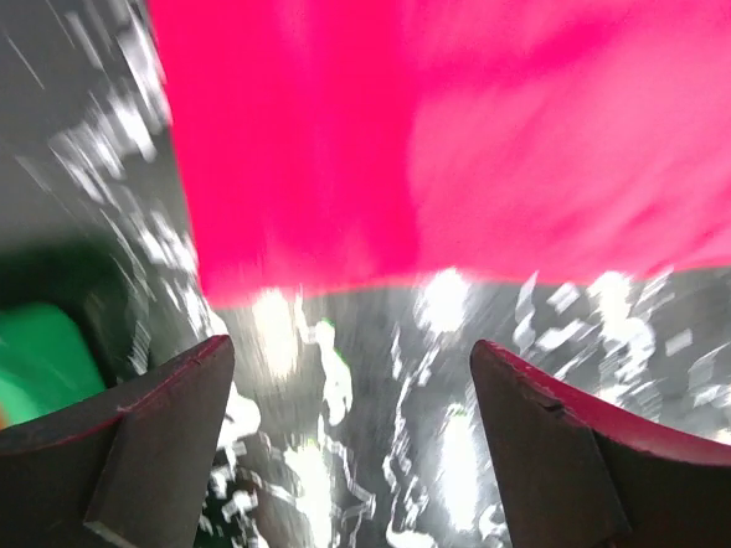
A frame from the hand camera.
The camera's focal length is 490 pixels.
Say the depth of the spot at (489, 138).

approx. 18.1 cm

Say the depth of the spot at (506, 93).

approx. 17.4 cm

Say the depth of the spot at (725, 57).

approx. 17.7 cm

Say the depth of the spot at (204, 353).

approx. 12.1 cm

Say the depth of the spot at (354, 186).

approx. 18.3 cm

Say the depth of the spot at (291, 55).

approx. 16.2 cm

